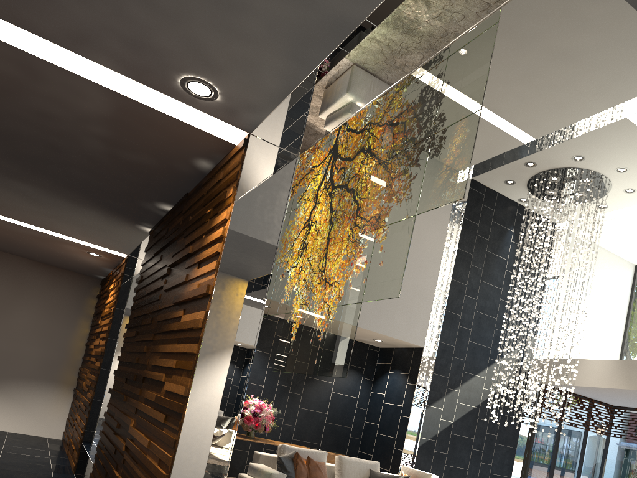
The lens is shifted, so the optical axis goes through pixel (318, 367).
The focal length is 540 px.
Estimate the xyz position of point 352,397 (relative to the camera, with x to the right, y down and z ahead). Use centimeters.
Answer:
(63, 55, 994)

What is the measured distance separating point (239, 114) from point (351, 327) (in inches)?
66.9

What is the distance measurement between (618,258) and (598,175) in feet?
11.9

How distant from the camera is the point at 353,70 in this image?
224 centimetres

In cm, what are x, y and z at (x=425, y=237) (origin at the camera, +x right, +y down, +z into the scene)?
(180, -219, 901)

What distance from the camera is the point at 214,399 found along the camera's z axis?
2.92 m

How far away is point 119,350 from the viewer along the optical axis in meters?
6.78

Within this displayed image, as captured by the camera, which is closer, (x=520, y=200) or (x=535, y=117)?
(x=535, y=117)

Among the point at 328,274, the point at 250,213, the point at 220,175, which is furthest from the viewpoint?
the point at 328,274

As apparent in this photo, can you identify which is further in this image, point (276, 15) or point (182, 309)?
point (182, 309)

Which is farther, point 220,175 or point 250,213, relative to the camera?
point 220,175

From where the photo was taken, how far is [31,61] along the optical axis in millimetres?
2707

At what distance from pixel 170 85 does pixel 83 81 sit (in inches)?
20.3

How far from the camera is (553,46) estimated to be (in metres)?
6.05

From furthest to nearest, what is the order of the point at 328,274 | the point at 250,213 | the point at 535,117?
1. the point at 535,117
2. the point at 328,274
3. the point at 250,213

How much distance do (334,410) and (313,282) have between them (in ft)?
17.3

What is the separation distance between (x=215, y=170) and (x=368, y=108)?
184cm

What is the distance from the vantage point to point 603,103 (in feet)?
22.3

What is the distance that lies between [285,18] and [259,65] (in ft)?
1.15

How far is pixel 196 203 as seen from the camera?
3756 mm

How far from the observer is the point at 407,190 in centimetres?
374

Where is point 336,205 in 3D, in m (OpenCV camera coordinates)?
(0.15, -1.42, 4.68)

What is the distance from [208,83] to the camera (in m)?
2.56
